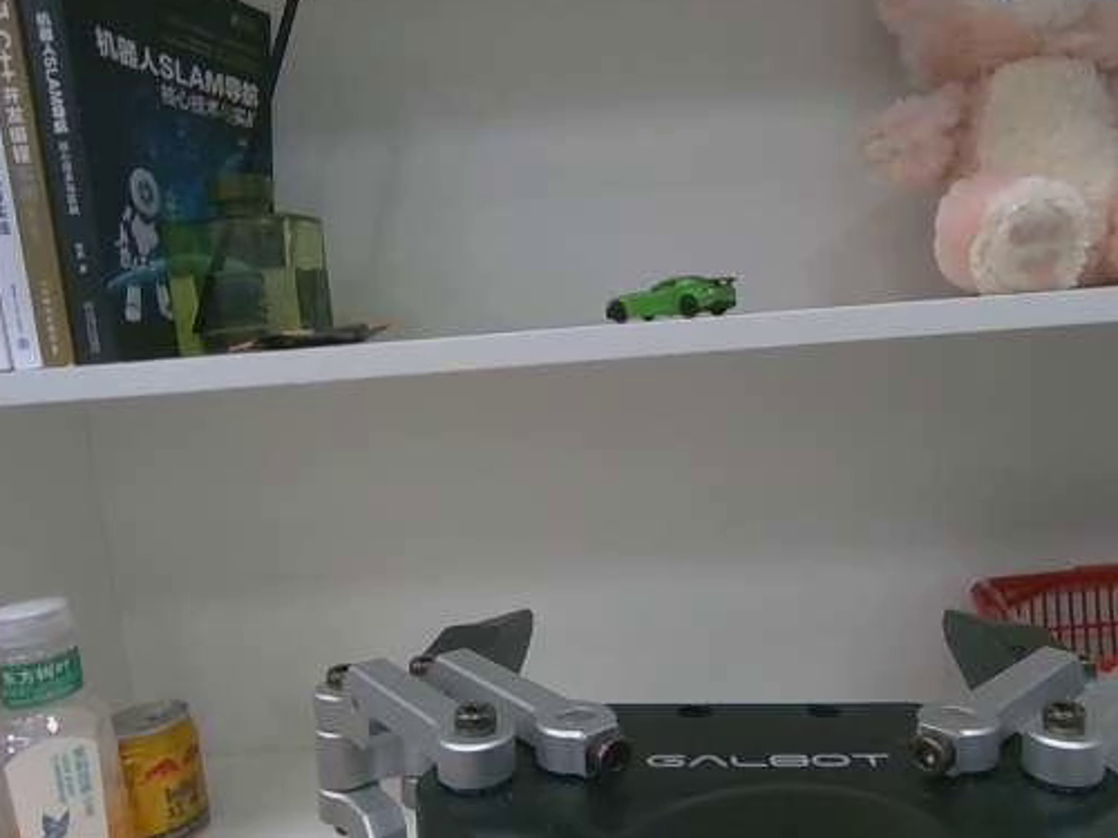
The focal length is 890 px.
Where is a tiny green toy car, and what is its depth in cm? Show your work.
Position in the image: (687, 296)
Opposite edges: (608, 303), (735, 292)
Span in pixels = sqrt((735 - 608)**2 + (303 - 292)**2) = 127 px
Actual span ~ 7.8 cm
Distance = focal length * actual span / span in pixels = 890 * 7.8 / 127 = 54.7 cm
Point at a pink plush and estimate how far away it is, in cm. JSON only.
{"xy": [1027, 21], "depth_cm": 55.3}
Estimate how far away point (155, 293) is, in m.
0.565
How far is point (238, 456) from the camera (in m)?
0.724
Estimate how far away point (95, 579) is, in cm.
71.8
